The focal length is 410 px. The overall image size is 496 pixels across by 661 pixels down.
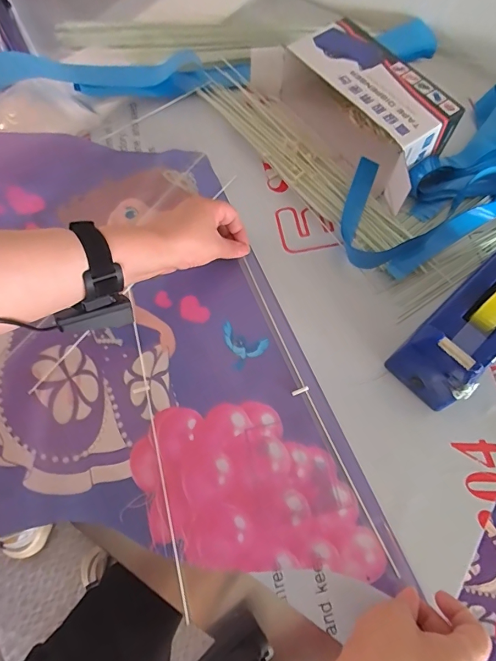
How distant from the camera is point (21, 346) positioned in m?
0.43

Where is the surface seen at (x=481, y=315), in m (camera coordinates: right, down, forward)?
(0.209, -0.014, 0.364)

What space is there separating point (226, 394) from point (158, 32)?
547 millimetres

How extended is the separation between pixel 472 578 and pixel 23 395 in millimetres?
699

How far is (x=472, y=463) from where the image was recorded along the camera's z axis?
39.9 cm

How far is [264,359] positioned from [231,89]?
40.8 centimetres

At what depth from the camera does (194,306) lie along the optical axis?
461 mm

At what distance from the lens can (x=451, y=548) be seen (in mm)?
370

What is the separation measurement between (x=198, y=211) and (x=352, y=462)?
29.6 cm

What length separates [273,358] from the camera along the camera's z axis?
0.44 m

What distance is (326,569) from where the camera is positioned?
1.197ft

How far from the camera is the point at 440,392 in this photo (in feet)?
1.26

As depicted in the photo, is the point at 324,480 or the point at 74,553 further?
the point at 74,553

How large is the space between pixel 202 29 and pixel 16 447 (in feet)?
2.05

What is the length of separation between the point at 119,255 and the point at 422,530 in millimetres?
376

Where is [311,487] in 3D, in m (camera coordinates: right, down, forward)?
(0.061, 0.151, 0.392)

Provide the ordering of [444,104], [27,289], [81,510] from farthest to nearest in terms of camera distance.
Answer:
[444,104], [81,510], [27,289]

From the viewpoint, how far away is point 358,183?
0.50 meters

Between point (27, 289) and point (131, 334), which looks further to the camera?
point (131, 334)

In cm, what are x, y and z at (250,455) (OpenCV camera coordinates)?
(0.2, 12.3, 40.1)

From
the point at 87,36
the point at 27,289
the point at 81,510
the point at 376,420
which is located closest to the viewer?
the point at 27,289

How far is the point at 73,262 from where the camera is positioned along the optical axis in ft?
1.11
